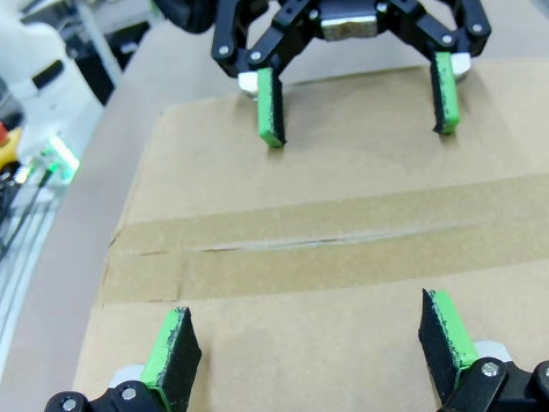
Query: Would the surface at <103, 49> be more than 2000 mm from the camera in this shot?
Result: No.
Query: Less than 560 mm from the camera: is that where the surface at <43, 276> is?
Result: Yes.
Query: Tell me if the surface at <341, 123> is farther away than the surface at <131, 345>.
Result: Yes.
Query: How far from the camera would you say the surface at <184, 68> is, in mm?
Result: 523 mm.
